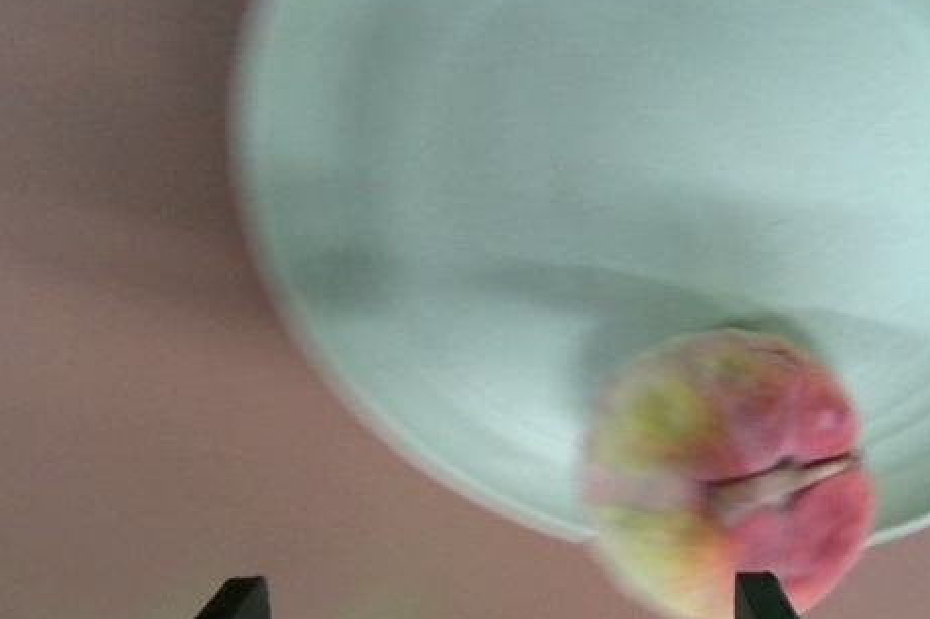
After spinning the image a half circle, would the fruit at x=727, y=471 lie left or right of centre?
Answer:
left
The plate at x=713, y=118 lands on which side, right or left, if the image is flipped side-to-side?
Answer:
left
